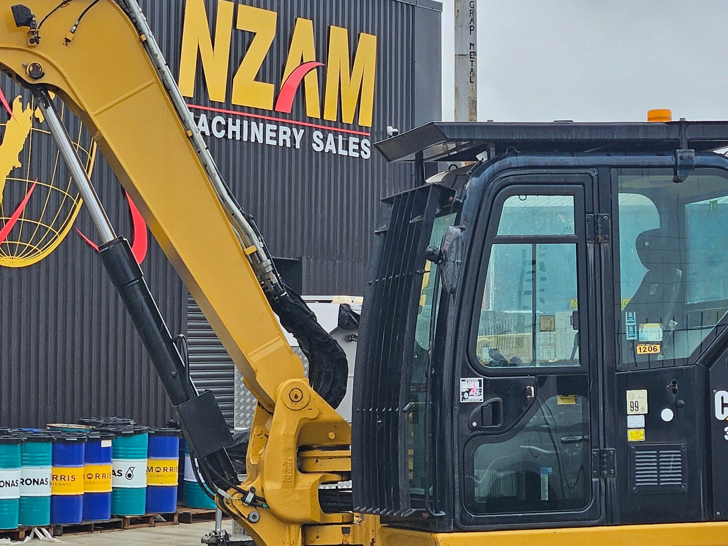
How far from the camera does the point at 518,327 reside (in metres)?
8.87

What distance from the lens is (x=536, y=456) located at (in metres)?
8.81

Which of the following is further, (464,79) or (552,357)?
(464,79)

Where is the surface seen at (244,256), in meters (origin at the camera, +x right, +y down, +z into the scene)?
(-0.70, -0.10, 9.60)

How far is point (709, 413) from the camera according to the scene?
913 cm

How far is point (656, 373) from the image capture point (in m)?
9.04

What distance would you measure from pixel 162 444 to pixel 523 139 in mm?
12837

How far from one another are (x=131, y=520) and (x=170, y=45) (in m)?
6.64

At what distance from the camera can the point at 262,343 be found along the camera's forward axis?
9568 mm

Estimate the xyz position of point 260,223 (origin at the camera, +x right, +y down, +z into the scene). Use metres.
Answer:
(-1.54, -0.74, 24.27)

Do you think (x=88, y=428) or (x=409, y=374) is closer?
(x=409, y=374)

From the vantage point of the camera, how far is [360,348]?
956 cm

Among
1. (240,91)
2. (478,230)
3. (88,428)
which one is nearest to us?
(478,230)

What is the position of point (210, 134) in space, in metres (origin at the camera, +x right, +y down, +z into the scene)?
(-2.19, -1.98, 23.36)

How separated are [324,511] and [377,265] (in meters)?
1.48

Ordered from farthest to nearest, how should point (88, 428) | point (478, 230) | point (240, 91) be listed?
point (240, 91) → point (88, 428) → point (478, 230)

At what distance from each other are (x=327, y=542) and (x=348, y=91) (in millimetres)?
16914

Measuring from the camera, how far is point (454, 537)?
857 cm

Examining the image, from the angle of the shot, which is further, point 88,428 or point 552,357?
point 88,428

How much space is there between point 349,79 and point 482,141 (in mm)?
16973

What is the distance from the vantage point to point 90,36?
30.6 feet

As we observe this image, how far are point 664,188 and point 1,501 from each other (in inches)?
450

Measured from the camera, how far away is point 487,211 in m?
8.79
